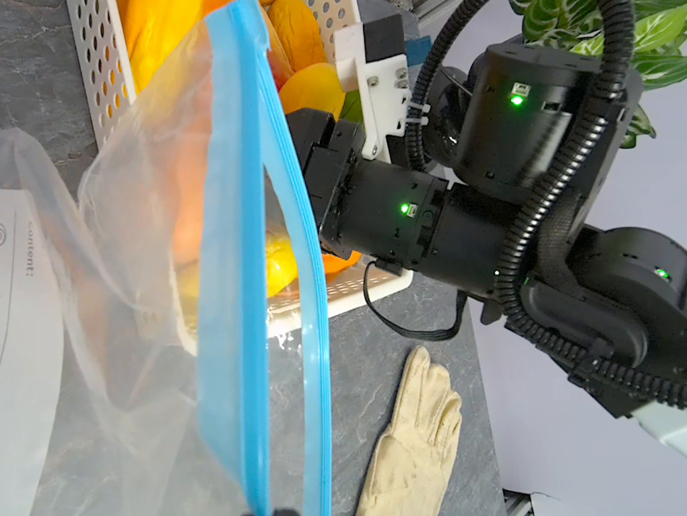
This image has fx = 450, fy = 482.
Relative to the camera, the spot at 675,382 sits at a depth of 8.2 in.
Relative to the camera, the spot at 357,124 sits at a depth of 10.3 in.
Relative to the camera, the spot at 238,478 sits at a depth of 3.4 in.
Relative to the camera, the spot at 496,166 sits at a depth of 8.5 in.
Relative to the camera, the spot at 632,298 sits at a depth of 8.3 in.
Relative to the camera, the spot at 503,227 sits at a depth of 9.3 in.
